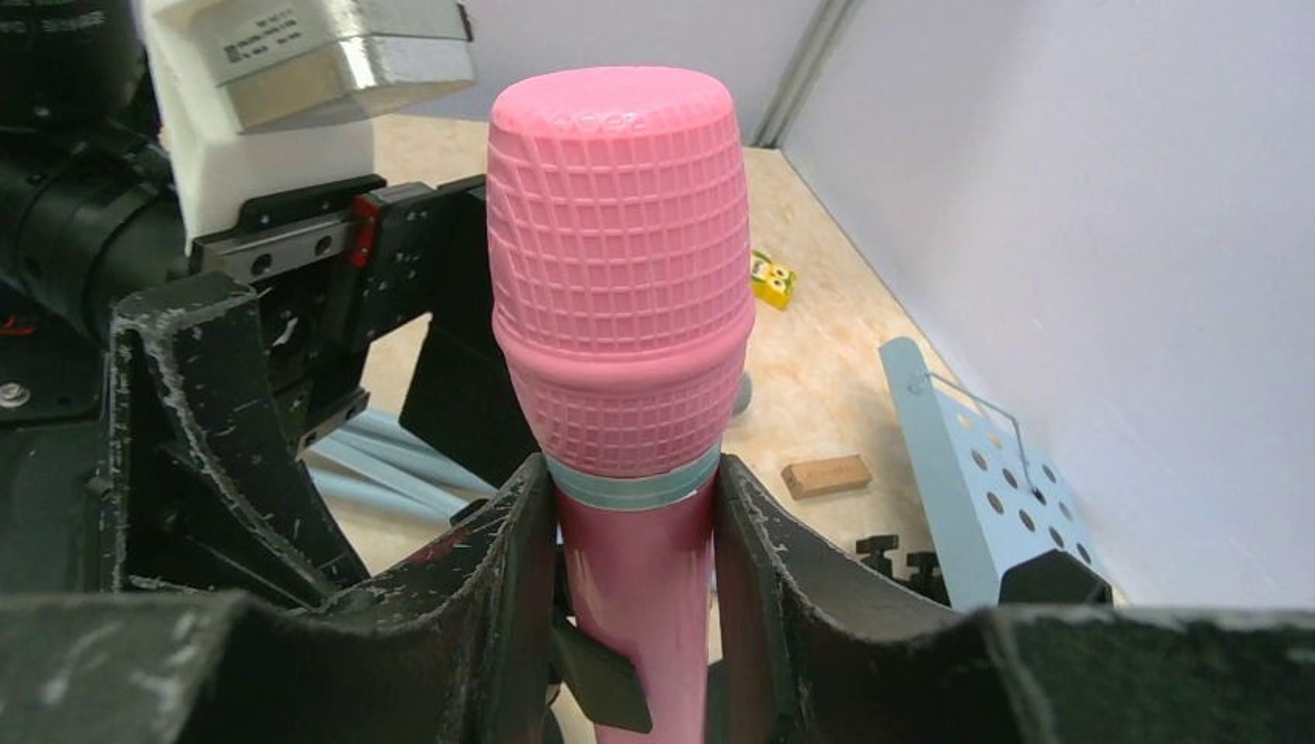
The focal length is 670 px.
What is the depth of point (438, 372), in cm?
24.1
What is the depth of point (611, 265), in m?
0.094
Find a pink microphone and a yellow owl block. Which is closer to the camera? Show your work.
Pink microphone: pixel (617, 189), depth: about 9.0 cm
Yellow owl block: pixel (774, 278), depth: about 67.7 cm
Compare the depths: 9.0 < 67.7
Answer: pink microphone
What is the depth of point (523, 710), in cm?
9.1
